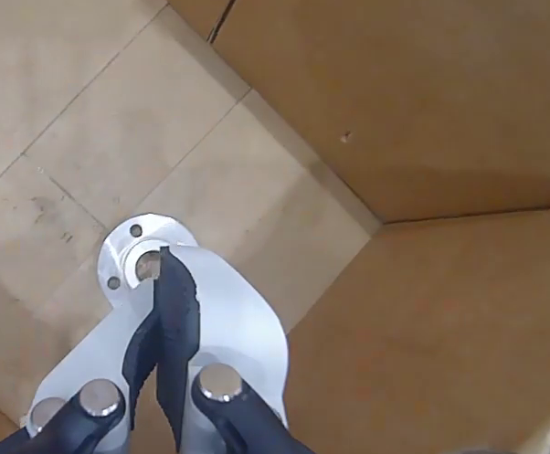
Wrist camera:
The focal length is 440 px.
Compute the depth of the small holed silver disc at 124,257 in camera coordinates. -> Depth: 21.7 centimeters.
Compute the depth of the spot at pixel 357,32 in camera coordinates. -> Depth: 17.3 centimeters.
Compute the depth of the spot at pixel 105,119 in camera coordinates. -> Depth: 21.8 centimeters.
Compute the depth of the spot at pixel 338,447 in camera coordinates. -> Depth: 15.7 centimeters.
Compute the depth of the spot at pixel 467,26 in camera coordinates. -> Depth: 14.5 centimeters.
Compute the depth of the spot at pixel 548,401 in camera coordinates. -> Depth: 12.3 centimeters.
